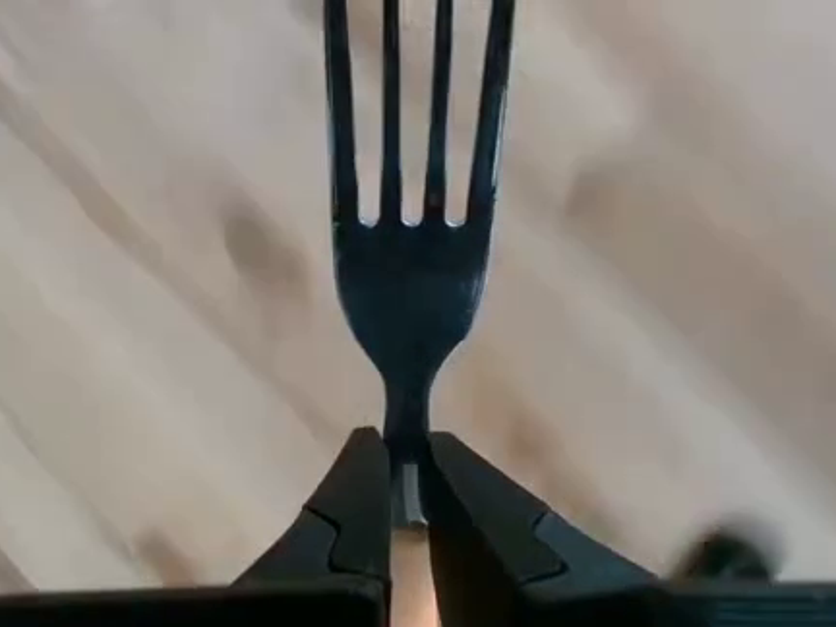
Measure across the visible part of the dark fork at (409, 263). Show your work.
Physical size ≈ 2.4 cm
Edge pixels: (335, 263), (486, 263)
Size in pixels = 486 - 335 = 151 px
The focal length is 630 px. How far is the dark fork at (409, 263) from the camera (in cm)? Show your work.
Depth = focal length × physical size / size in pixels = 630 × 2.4 / 151 = 10.0 cm
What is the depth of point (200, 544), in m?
0.217
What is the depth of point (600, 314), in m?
0.180
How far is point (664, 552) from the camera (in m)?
0.181
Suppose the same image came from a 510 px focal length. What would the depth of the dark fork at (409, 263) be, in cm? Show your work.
Depth = focal length × physical size / size in pixels = 510 × 2.4 / 151 = 8.1 cm
